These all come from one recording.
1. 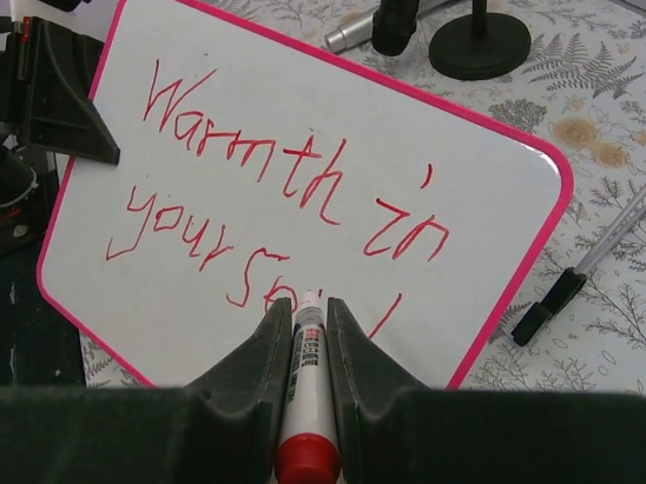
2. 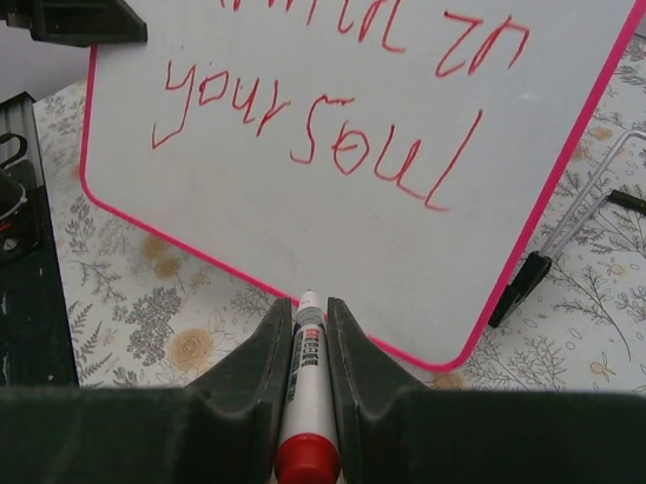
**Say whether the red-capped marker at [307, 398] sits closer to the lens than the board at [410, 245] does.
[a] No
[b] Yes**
b

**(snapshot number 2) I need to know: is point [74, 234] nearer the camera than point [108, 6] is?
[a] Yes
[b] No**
b

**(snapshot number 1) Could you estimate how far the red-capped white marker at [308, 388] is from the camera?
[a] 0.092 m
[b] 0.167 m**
a

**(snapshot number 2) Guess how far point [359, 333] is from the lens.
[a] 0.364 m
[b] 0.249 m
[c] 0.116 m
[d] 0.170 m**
c

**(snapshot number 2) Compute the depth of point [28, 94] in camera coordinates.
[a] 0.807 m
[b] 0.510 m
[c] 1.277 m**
a

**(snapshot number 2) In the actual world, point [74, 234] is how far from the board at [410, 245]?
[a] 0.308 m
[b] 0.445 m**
b

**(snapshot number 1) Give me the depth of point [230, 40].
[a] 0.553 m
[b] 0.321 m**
b

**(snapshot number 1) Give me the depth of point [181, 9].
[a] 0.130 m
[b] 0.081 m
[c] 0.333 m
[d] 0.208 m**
c

